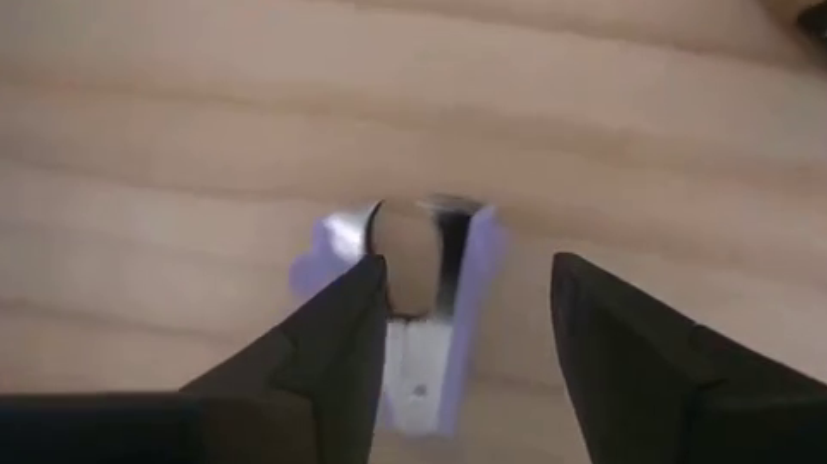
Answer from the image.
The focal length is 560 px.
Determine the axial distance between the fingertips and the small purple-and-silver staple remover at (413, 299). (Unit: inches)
Approx. 0.9 in.
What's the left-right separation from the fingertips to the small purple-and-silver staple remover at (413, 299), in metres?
It comes to 0.013 m to the left.
